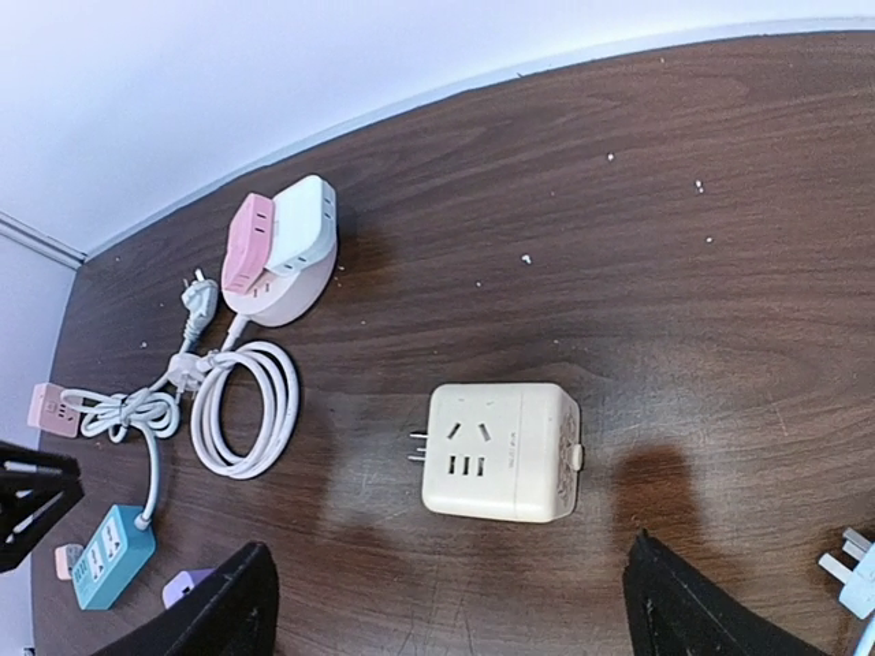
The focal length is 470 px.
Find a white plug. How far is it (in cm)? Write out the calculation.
Pixel: (502, 451)
Edge pixels: (496, 384), (496, 518)
Span in the image = 518 - 384 = 134 px
Physical span ≈ 5.5 cm
Distance from the camera = focal length * physical span / span in the image = 470 * 5.5 / 134 = 19.3 cm
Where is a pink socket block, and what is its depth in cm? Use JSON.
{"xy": [250, 235], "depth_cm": 29.1}
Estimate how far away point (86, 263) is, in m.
0.622
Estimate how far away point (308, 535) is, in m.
0.270
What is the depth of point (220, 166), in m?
0.461
